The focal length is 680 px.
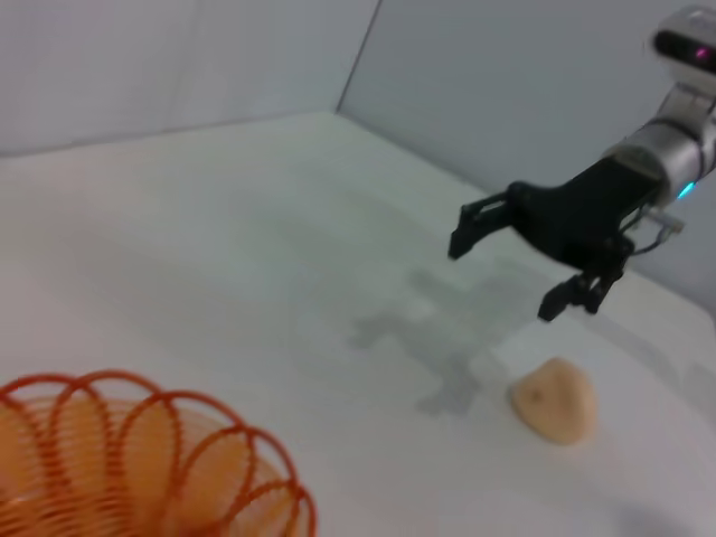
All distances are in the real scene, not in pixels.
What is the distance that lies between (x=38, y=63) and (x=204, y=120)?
226mm

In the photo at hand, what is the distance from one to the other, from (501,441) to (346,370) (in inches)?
4.36

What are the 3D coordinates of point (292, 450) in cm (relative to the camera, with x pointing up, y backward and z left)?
(-9.5, -36.1, 3.1)

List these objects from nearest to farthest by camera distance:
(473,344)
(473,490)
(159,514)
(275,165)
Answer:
(159,514) → (473,490) → (473,344) → (275,165)

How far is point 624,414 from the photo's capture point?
1.775 feet

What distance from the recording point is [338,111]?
96.3 cm

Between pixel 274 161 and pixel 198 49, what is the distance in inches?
5.26

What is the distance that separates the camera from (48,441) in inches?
10.63

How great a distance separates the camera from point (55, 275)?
1.329 ft

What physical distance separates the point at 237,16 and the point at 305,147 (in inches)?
6.96

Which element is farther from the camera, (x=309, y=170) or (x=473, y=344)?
(x=309, y=170)

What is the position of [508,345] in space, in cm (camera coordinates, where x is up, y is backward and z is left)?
(-6.0, -56.1, -13.0)

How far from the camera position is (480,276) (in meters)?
0.654

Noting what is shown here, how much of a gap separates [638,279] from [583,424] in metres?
0.452

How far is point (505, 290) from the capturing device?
0.651 m

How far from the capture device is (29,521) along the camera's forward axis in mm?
256

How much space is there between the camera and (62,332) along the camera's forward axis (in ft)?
1.204

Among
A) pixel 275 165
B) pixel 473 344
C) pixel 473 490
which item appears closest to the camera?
pixel 473 490

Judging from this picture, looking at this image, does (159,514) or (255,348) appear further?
(255,348)

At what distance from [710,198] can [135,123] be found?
0.656 meters

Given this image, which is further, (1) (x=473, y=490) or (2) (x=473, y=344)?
(2) (x=473, y=344)

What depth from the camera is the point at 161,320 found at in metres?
0.410

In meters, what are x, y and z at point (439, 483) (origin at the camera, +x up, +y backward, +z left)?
(-0.120, -0.387, -0.050)
